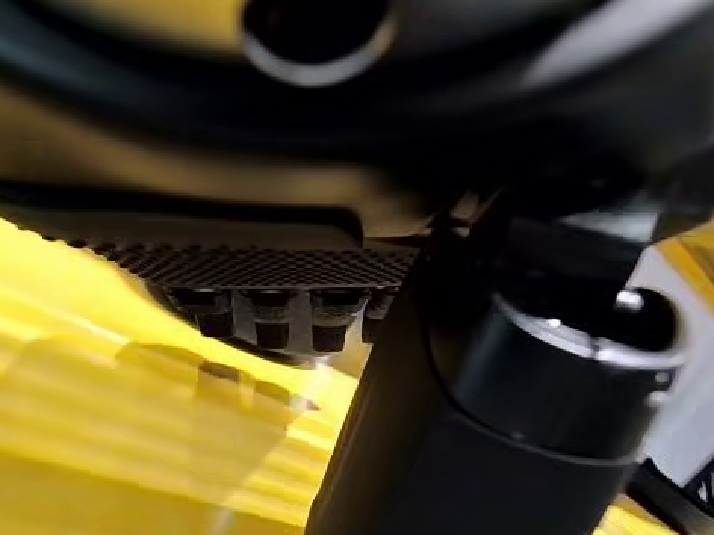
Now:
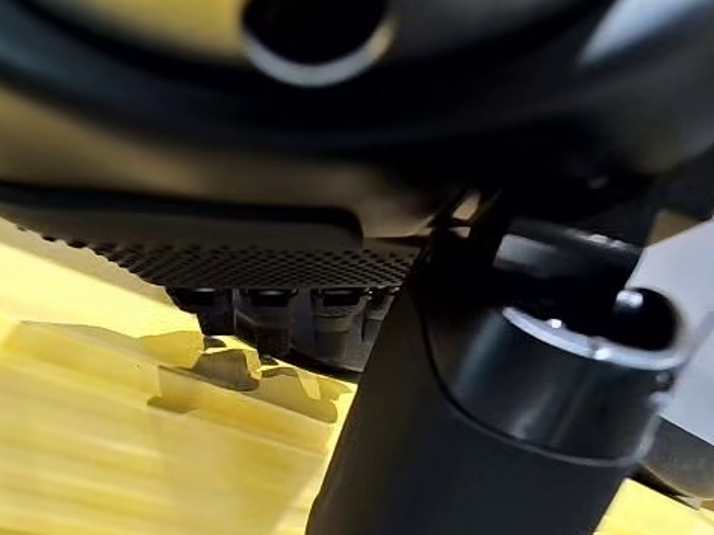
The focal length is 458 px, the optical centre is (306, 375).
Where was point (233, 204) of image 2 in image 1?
on the gripper
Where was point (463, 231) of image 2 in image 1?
on the gripper
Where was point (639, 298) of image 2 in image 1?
on the gripper
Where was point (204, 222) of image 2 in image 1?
on the gripper
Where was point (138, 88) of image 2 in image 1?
on the gripper
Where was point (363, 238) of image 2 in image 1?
on the gripper
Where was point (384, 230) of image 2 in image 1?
on the gripper
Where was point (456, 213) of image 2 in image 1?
on the gripper
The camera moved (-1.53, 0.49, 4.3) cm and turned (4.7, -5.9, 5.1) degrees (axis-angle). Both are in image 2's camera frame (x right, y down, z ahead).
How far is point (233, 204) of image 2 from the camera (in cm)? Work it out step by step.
Match in image 1: it moves with the camera, so can't triangulate
Estimated depth ~ 6.1 cm
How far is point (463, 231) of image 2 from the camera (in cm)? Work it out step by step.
Match in image 1: it moves with the camera, so can't triangulate
Estimated depth ~ 6.3 cm
